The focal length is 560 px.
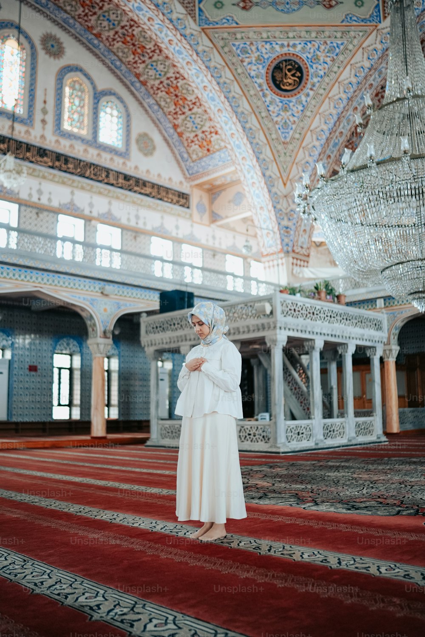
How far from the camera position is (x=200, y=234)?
13.6m

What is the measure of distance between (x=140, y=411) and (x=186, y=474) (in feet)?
36.3

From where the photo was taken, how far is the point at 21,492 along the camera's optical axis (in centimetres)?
385

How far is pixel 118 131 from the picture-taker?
1216 centimetres

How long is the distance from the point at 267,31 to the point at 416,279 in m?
6.09

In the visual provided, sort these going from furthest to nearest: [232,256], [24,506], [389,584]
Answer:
[232,256] → [24,506] → [389,584]

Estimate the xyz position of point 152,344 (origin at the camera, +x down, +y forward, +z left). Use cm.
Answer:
(42, 894, 96)

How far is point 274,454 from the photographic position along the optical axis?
696cm

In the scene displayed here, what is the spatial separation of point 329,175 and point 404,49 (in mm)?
4992

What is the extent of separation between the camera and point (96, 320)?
981 cm

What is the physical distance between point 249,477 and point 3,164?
21.1ft

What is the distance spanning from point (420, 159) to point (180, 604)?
510 centimetres

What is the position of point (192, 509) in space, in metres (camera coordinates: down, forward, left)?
(0.81, 2.38, 0.08)

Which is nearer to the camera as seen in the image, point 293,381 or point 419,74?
point 419,74

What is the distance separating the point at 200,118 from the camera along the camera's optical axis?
12742 millimetres

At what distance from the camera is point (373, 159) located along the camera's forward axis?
5590 millimetres

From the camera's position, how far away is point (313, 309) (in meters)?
7.60

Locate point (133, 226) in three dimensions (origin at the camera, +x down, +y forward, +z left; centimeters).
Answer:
(-197, 1202, 169)

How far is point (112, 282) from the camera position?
9.98m

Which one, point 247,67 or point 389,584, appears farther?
point 247,67

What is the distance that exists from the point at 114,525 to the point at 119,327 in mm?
10462

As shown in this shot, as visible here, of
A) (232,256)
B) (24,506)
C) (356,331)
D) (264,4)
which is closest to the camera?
(24,506)

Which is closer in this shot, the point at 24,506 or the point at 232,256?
the point at 24,506
